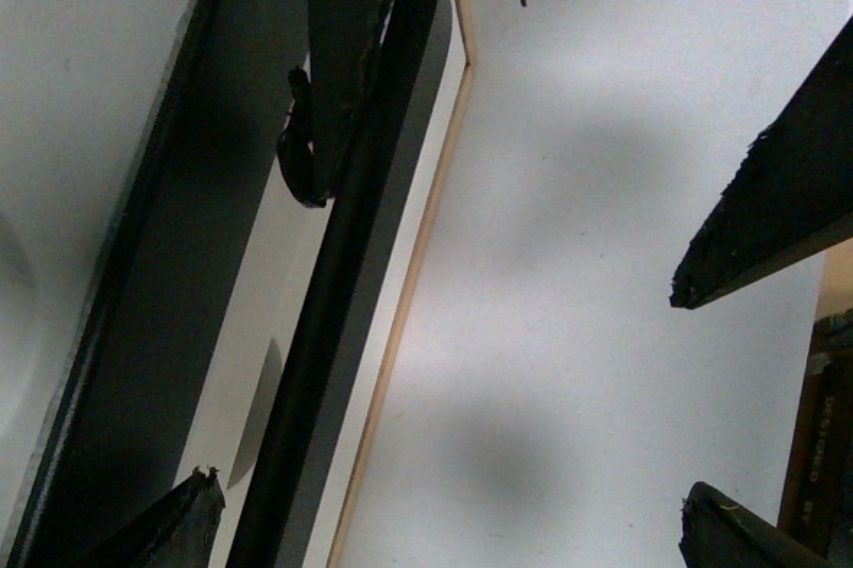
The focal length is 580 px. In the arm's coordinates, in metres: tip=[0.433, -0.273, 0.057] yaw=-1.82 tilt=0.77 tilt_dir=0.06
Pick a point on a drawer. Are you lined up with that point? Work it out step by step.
Drawer: at (45, 130)
Going straight down, the gripper lands at: (504, 474)
Error right in the picture ≈ -0.039 m
Error up in the picture ≈ 0.042 m
Picture right, in the arm's axes = (cos(yaw), sin(yaw)) = (cos(-1.82), sin(-1.82)) = (-0.247, -0.969)
Picture up, in the arm's axes = (-sin(yaw), cos(yaw)) = (0.969, -0.247)
Move = error right × picture right + error up × picture up = -0.039 × (-0.247, -0.969) + 0.042 × (0.969, -0.247) = (0.050, 0.027) m
Target = tip + move = (0.433, -0.273) + (0.050, 0.027) = (0.483, -0.246) m
Distance to move = √(0.050² + 0.027²) = 0.057 m
Lined up (within 0.02 m)? 0.057 ≥ 0.02, so no
